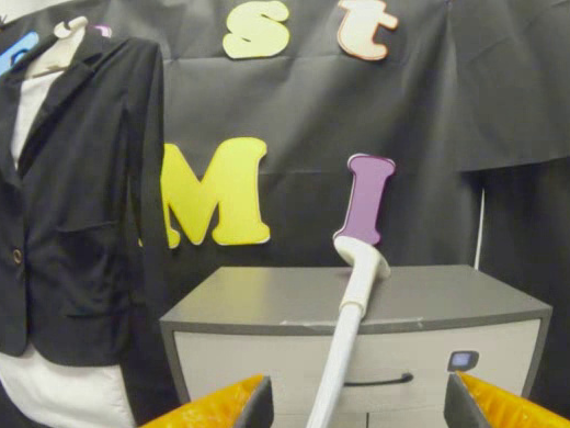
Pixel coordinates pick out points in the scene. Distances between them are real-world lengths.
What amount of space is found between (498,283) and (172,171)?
81.1cm

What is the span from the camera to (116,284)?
0.48 m

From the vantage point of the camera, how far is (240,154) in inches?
36.29

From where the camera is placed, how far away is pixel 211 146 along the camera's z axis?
91.7 cm

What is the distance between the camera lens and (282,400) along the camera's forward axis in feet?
1.30

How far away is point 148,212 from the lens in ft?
1.77

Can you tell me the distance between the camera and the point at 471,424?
0.09 meters

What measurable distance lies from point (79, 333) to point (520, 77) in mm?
978

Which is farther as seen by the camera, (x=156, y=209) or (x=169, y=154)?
(x=169, y=154)

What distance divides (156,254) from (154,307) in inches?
3.77

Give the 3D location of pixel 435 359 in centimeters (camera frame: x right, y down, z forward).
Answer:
(18.4, 21.2, 38.1)

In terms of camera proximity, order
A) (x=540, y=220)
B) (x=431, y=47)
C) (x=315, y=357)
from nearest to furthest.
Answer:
(x=315, y=357) < (x=540, y=220) < (x=431, y=47)

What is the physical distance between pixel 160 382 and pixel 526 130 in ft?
2.89

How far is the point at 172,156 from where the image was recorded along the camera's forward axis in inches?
35.52

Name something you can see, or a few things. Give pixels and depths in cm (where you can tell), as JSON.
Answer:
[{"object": "white shirt", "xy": [66, 396]}, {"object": "garment steamer", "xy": [343, 358], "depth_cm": 33.5}, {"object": "pale hanger", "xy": [63, 46]}, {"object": "cabinet", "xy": [356, 413], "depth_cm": 39.7}, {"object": "black jacket", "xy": [60, 204]}]

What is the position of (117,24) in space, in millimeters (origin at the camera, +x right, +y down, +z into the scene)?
(-622, -736, 921)

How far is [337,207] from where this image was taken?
0.95 metres

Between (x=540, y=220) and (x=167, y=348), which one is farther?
(x=540, y=220)
